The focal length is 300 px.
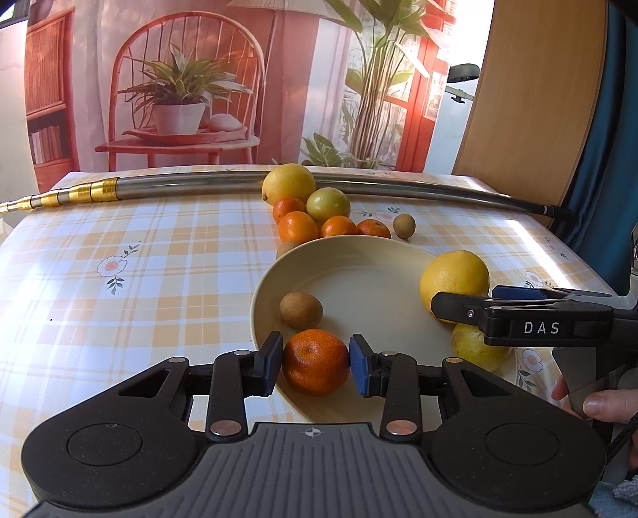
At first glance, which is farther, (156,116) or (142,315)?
(156,116)

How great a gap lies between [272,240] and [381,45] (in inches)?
25.87

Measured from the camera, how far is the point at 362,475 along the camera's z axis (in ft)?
0.150

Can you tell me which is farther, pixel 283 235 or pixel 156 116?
pixel 156 116

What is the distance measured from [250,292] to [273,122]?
2.023 feet

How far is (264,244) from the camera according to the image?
11.29 inches

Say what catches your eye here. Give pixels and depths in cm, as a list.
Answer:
- brown fruit (300,310): 19.1 cm
- long metal pole (191,187): 34.1 cm
- wooden panel (530,99): 48.3 cm
- tabletop (159,255): 25.1 cm
- cream plate (359,271): 26.1 cm
- mandarin (315,362): 13.4 cm

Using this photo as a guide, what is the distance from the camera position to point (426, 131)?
0.761m

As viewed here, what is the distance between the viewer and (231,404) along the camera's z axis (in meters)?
0.070

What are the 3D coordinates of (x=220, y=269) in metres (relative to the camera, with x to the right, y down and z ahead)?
(-0.080, 0.001, 0.249)

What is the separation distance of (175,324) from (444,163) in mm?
922

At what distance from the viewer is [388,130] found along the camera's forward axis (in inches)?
29.48

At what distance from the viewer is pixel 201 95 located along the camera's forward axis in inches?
24.03

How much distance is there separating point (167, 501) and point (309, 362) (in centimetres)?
10.2

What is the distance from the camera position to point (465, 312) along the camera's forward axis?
0.173 metres

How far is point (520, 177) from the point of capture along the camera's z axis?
1.944ft

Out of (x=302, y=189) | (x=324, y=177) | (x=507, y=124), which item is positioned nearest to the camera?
(x=302, y=189)

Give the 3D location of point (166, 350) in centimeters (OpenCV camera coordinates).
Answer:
(-9.8, 5.5, 17.7)
